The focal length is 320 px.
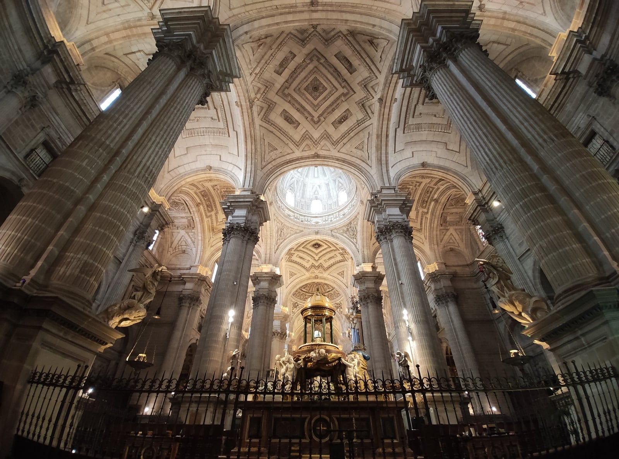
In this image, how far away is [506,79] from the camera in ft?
24.6

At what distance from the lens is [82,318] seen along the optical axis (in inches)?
191

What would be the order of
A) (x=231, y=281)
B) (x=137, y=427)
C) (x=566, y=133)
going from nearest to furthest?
1. (x=137, y=427)
2. (x=566, y=133)
3. (x=231, y=281)

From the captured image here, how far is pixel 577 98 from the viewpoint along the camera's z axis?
10.0m

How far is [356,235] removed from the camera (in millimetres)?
22984

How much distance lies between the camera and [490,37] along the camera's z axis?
11.9 m

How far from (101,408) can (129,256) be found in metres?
10.4

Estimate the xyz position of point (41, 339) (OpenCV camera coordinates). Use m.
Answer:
(-3.73, 1.52, 4.45)

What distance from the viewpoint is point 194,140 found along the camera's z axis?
16.8m

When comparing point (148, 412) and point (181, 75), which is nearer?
point (181, 75)

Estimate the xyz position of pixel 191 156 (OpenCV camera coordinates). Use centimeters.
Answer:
(-626, -390, 1703)

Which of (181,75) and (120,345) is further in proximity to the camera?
(120,345)

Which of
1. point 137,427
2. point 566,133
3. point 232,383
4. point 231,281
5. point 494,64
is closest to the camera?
point 137,427

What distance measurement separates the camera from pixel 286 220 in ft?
77.9

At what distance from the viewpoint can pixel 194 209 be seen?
69.1ft

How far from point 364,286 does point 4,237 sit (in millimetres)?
17609

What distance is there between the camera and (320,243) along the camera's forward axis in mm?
27375

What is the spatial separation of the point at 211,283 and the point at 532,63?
795 inches

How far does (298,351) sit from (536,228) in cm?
797

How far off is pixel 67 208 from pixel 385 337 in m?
16.4

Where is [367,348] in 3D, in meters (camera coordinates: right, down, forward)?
(3.31, 6.81, 18.36)

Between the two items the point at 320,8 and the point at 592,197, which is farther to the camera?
the point at 320,8

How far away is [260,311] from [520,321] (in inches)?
591
